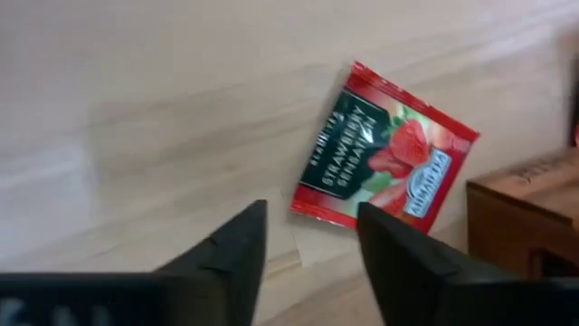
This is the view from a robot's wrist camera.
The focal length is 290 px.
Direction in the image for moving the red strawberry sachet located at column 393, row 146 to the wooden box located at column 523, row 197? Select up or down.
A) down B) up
A
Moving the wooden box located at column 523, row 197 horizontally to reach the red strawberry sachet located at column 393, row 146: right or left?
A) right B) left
B
